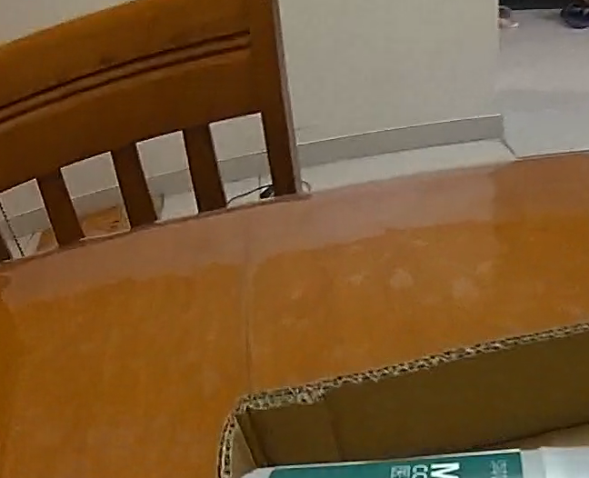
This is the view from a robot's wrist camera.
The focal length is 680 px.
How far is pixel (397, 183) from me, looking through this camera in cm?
50.2 cm

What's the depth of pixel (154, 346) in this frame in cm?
40.0 cm

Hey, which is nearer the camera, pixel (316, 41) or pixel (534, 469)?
Pixel (534, 469)

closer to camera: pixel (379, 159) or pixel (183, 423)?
Pixel (183, 423)

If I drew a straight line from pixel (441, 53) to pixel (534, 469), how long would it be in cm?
198.3 cm

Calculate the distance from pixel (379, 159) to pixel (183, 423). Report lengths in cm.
181.2 cm

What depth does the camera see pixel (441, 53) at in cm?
196.4 cm

